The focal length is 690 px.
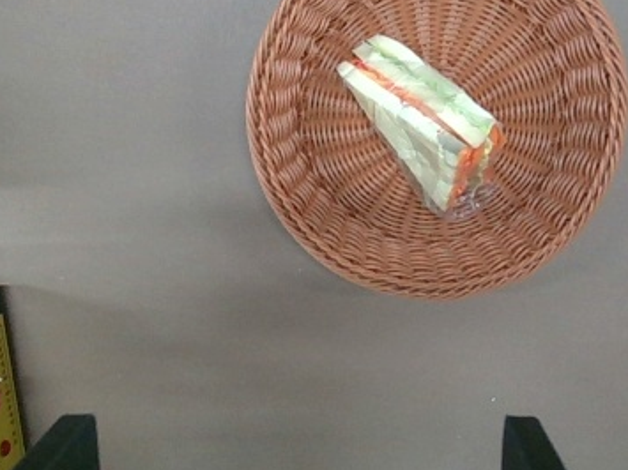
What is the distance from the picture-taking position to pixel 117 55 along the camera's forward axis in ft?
1.91

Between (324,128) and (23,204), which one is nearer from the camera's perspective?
(324,128)

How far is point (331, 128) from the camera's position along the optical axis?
0.57 m

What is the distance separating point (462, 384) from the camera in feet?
2.08

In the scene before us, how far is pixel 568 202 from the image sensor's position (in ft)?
1.78

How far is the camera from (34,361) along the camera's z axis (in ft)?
2.17

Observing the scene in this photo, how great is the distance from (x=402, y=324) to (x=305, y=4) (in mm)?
292

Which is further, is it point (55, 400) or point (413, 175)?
point (55, 400)

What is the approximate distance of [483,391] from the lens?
0.63 m

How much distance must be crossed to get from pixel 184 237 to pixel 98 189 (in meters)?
0.09

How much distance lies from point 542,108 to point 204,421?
1.377 ft

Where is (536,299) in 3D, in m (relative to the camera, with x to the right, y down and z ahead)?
(0.201, 0.058, 0.608)

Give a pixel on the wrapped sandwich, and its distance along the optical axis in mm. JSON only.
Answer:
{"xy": [420, 122], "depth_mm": 470}

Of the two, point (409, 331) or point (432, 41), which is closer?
point (432, 41)

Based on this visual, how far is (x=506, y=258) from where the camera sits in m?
0.56

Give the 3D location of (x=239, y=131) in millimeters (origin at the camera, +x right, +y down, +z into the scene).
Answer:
(-62, -89, 590)

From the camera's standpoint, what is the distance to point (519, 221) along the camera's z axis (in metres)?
0.57

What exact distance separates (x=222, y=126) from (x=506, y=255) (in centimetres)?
26.4
